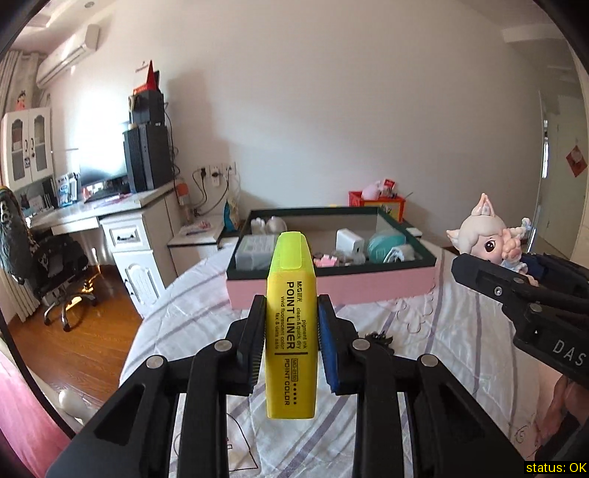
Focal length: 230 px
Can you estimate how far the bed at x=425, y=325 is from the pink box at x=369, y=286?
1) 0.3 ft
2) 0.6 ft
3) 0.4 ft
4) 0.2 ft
1
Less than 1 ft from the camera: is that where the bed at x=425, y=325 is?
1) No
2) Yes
2
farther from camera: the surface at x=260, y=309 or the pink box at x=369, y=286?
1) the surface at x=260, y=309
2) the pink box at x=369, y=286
2
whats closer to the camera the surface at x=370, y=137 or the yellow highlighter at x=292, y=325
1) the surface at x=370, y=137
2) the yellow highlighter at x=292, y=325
2
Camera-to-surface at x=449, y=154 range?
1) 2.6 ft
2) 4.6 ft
2
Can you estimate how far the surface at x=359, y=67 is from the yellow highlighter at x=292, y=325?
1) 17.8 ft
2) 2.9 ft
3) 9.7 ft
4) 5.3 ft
4
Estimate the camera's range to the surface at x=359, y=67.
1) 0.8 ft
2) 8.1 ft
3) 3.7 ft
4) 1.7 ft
3
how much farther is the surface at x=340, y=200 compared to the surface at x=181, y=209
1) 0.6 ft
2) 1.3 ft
1
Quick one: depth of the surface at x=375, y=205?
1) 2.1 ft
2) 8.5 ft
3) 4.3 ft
3
